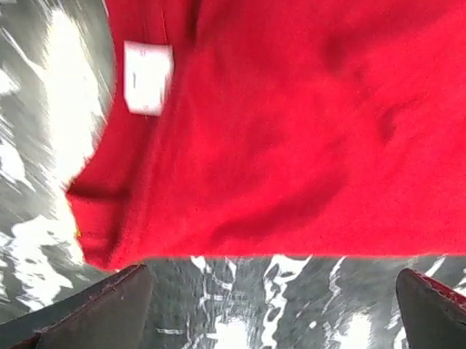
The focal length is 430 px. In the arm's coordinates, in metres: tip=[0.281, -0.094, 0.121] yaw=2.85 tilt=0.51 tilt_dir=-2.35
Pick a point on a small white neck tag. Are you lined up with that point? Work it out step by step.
Small white neck tag: at (147, 78)
Going straight down, the gripper lands at: (231, 189)
Offset right in the picture ≈ -0.037 m
Offset up in the picture ≈ 0.059 m
Picture right, in the arm's axes = (cos(yaw), sin(yaw)) = (cos(2.85), sin(2.85)) = (-0.958, 0.287)
Picture up, in the arm's axes = (-sin(yaw), cos(yaw)) = (-0.287, -0.958)
Move = offset right × picture right + offset up × picture up = -0.037 × (-0.958, 0.287) + 0.059 × (-0.287, -0.958) = (0.019, -0.067) m
Goal = tip + move = (0.281, -0.094) + (0.019, -0.067) = (0.300, -0.161) m
Distance to move = √(0.019² + (-0.067)²) = 0.070 m
Lined up (within 0.02 m)? 0.070 ≥ 0.02, so no
